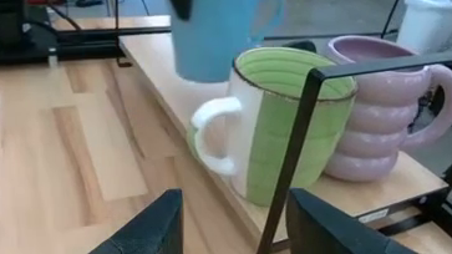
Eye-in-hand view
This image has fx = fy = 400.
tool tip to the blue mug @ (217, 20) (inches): 11.2
